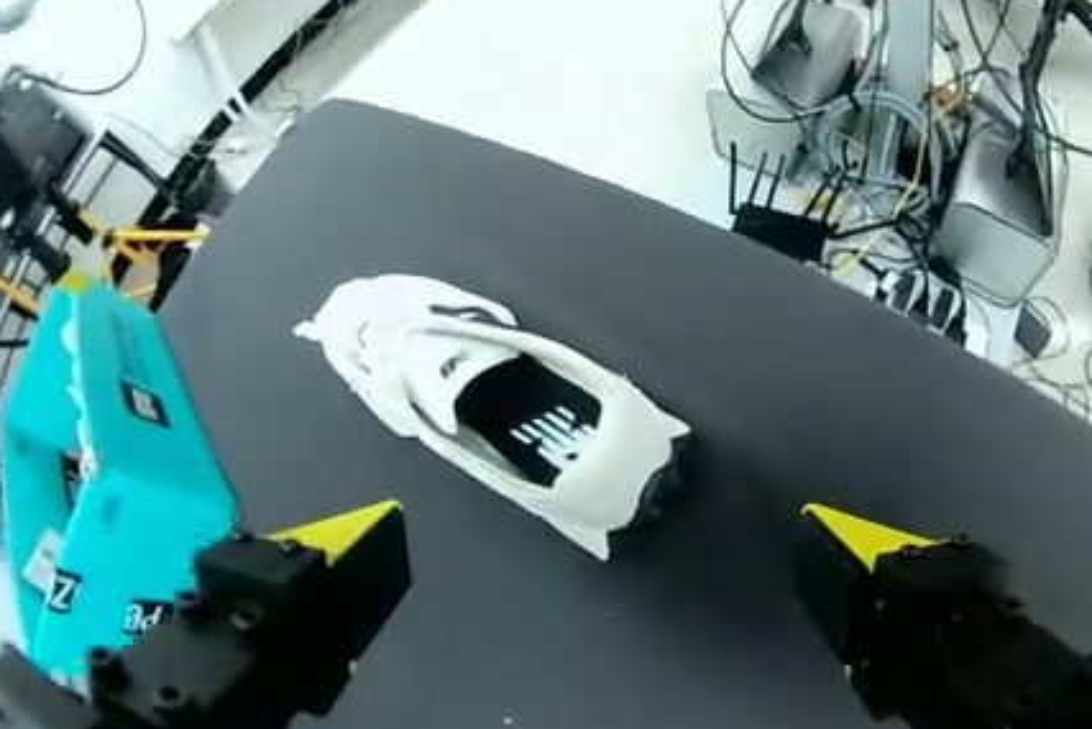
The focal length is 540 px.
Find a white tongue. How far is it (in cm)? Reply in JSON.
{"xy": [443, 364], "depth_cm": 26.6}
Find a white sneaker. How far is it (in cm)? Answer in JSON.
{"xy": [522, 413], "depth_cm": 30.3}
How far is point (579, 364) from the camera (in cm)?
26.6
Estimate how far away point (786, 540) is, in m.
0.270
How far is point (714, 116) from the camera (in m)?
1.064
